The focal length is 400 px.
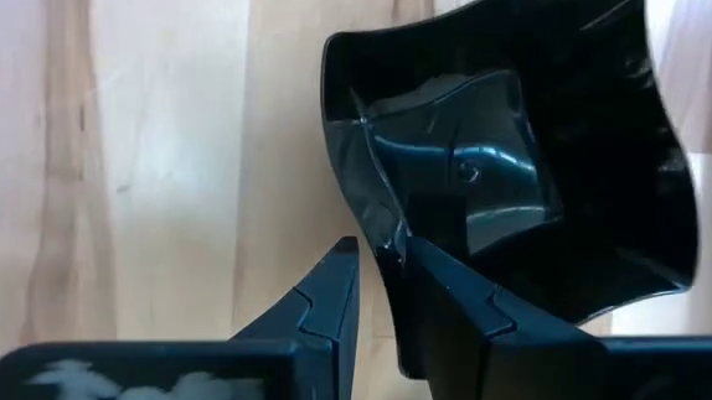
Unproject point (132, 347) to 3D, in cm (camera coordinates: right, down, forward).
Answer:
(-2.0, 1.3, 3.5)

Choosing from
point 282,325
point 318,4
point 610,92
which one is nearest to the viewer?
point 282,325

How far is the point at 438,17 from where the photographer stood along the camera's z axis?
0.349 feet

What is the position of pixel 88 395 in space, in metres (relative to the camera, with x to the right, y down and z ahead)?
(-0.023, 0.017, 0.035)

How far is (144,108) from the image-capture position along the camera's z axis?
0.388 ft

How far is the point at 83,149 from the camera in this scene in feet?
0.382

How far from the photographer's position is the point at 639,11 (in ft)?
0.310

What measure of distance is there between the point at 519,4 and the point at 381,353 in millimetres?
112

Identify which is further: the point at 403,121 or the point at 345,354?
the point at 403,121

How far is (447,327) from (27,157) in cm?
12.3

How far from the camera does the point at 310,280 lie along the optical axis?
0.080 m

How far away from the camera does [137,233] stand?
12.0cm

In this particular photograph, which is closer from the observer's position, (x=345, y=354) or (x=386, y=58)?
(x=345, y=354)

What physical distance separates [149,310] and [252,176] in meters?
0.051

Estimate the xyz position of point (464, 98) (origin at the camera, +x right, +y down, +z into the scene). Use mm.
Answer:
(31, -29, 114)

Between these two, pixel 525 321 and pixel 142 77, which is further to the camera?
pixel 142 77

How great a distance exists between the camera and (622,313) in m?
0.149

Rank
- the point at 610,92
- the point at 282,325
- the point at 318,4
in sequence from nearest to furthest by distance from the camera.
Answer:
the point at 282,325
the point at 610,92
the point at 318,4

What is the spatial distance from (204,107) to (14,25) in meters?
0.056

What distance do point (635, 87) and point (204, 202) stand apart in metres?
0.122

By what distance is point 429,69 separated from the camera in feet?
0.365

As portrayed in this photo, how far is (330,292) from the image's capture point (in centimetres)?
7.5

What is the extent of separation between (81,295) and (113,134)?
0.049 meters
